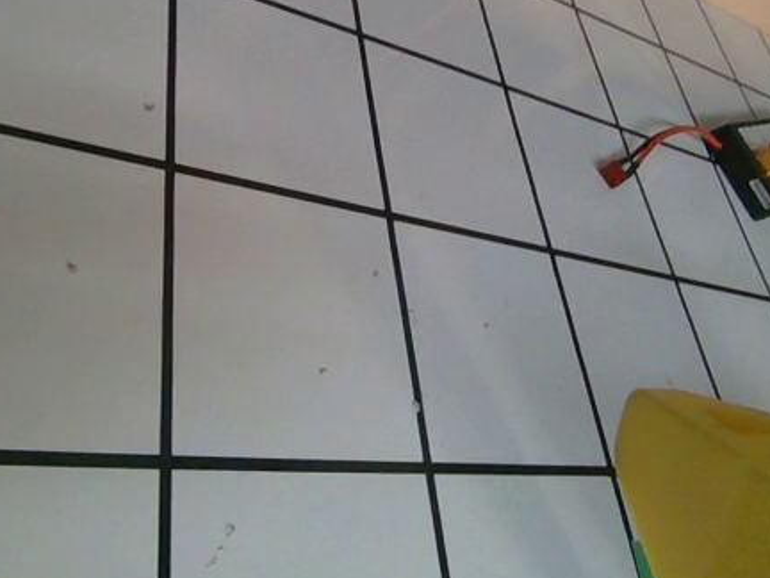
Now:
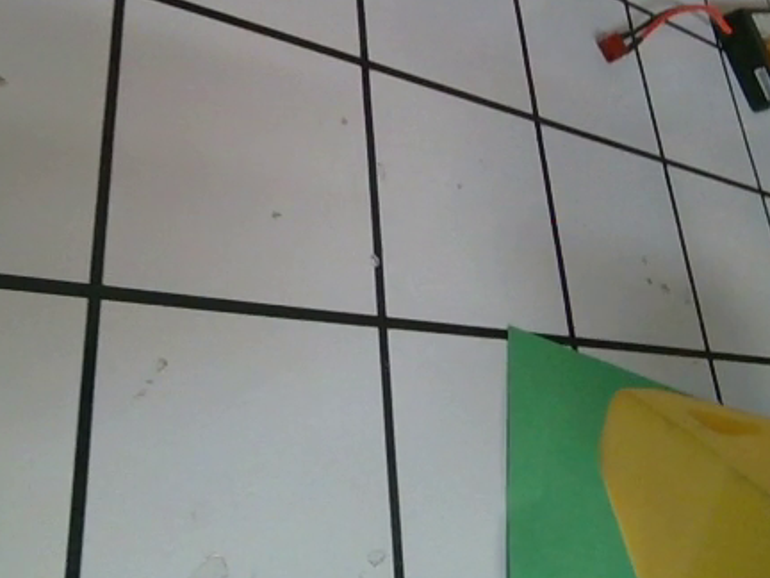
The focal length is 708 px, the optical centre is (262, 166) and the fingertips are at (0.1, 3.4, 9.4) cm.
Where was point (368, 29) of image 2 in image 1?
[389, 183]
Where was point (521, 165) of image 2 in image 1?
[541, 298]
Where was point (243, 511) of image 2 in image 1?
out of view
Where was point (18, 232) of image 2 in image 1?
[92, 410]
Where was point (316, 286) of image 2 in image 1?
[365, 437]
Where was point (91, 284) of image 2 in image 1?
[162, 455]
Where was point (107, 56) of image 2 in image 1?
[162, 234]
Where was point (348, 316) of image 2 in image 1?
[397, 465]
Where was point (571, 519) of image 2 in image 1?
out of view
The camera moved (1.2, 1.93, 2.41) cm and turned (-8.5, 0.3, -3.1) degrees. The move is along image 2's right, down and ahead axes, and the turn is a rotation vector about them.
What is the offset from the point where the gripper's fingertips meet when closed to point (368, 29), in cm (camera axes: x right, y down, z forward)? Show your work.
Match in image 1: (389, 183)
Lens distortion: small
Corrected for the turn = (389, 183) rotated by (8.5, -0.3, 3.1) degrees = (388, 84)
Parallax in y = 84 - 29 = 55 px
Pixels from centre = 84 - 166 = -82 px
Depth = (focal length * move down - pixels from centre * move ahead) / parallax = (708 * 1.93 - (-82) * 2.41) / 55 = (1366.44 - (-197.62)) / 55 = 1564.06 / 55 = 28.4 cm
Right of the camera = (x - centre x) * depth / focal length = (368 - 262) * 28.4 / 708 = 4.3 cm
Down from the camera = (y - centre y) * depth / focal length = (29 - 166) * 28.4 / 708 = -5.5 cm
Offset = (right, down, depth) - fingertips = (4.3, -5.5, 28.4) - (0.1, 3.4, 9.4) = (4.2, -8.9, 19.0) cm
Is that point where the fingertips would close? no
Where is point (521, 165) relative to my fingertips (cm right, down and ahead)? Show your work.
Match in image 1: (541, 298)
Lens distortion: small
Corrected for the turn = (541, 298) rotated by (8.5, -0.3, 3.1) degrees = (527, 206)
Parallax in y = 206 - 165 = 41 px
Pixels from centre = 206 - 166 = 40 px
Depth = (focal length * move down - pixels from centre * move ahead) / parallax = (708 * 1.93 - 40 * 2.41) / 41 = (1366.44 - 96.4) / 41 = 1270.04 / 41 = 31.0 cm
Right of the camera = (x - centre x) * depth / focal length = (521 - 262) * 31.0 / 708 = 11.3 cm
Down from the camera = (y - centre y) * depth / focal length = (165 - 166) * 31.0 / 708 = 0.0 cm
Offset = (right, down, depth) - fingertips = (11.3, 0.0, 31.0) - (0.1, 3.4, 9.4) = (11.2, -3.4, 21.6) cm
Is that point where the fingertips would close? no
